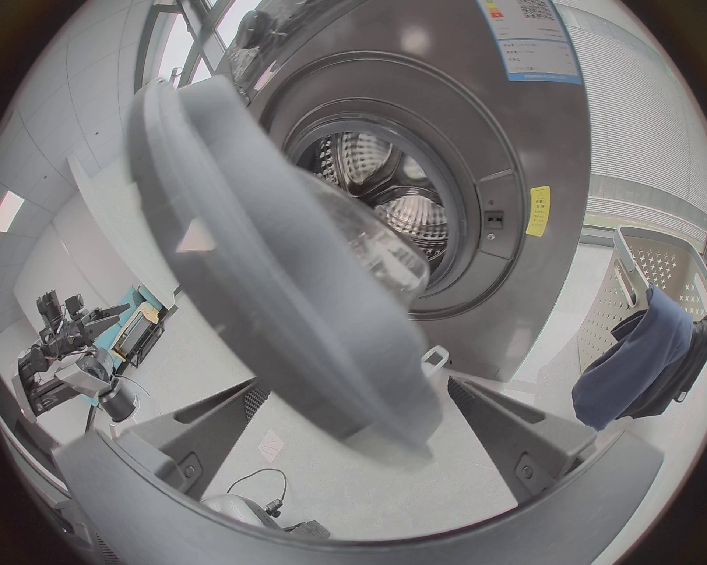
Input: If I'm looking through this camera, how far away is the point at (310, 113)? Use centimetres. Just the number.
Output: 18.8
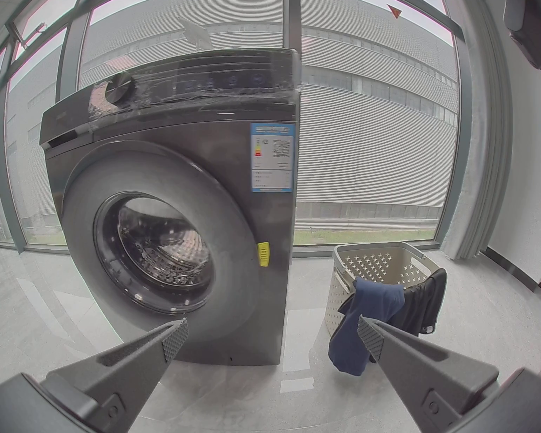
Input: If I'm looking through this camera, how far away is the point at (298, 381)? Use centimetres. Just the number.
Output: 46.0
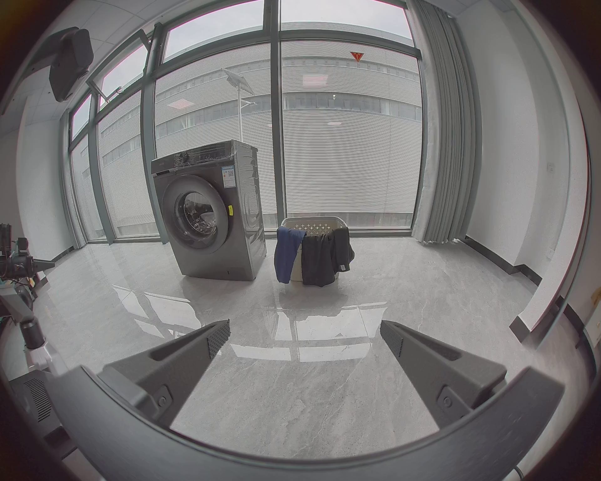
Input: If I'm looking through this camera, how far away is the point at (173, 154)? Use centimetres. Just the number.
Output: 69.2
